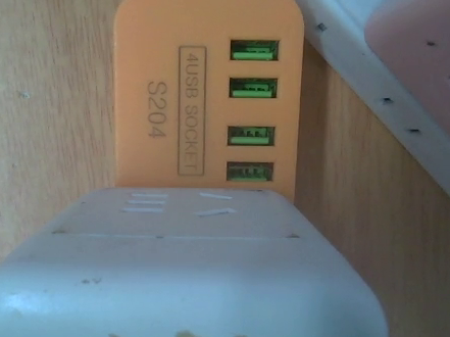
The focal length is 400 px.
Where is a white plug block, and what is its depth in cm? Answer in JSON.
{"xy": [176, 319], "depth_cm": 5.2}
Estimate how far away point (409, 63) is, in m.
0.094
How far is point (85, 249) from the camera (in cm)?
6.0
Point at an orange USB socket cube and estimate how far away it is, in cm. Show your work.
Pixel: (208, 58)
Edges: (115, 84), (299, 95)
Apparent size = √((299 − 115)² + (95 − 84)²) = 184 px
Physical size ≈ 4.5 cm
Depth = focal length × physical size / apparent size = 400 × 4.5 / 184 = 9.8 cm
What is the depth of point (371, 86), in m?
0.115
